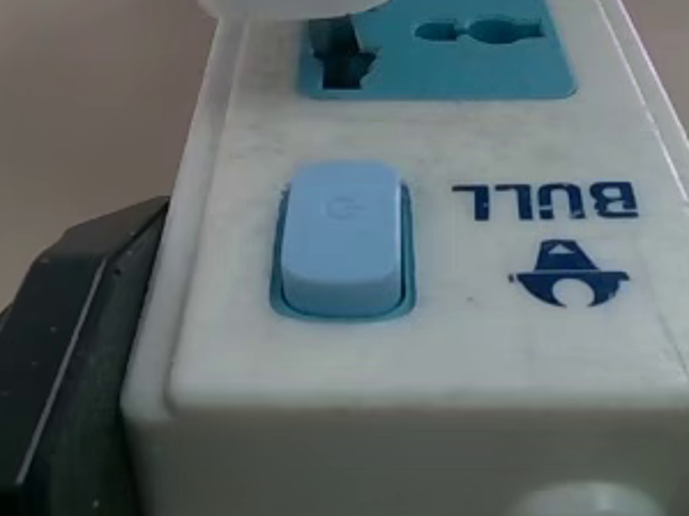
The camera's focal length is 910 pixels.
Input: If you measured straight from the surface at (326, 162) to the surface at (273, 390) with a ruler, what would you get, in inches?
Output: 1.0 in.
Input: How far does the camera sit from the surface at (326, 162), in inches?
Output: 3.6 in.
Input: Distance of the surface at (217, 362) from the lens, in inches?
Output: 3.0 in.
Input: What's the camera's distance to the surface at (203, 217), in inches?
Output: 3.5 in.
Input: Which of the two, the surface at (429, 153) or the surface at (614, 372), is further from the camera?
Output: The surface at (429, 153).
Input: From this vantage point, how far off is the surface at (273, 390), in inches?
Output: 2.9 in.
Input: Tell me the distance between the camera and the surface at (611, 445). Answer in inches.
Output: 3.0 in.
